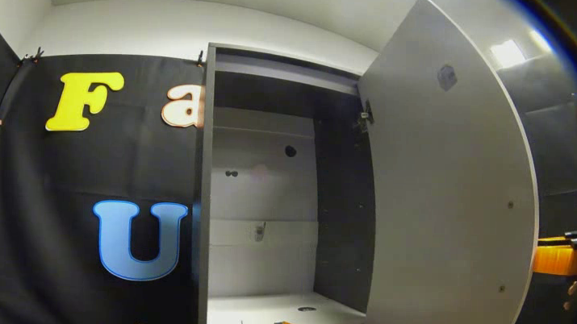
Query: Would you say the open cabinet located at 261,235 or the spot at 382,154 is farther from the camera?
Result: the open cabinet located at 261,235
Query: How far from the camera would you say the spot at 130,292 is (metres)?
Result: 0.624 metres
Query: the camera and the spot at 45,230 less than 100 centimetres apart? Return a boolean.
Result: true
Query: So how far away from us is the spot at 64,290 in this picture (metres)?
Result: 0.510 metres
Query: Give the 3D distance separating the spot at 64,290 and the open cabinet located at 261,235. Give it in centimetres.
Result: 71.6 centimetres
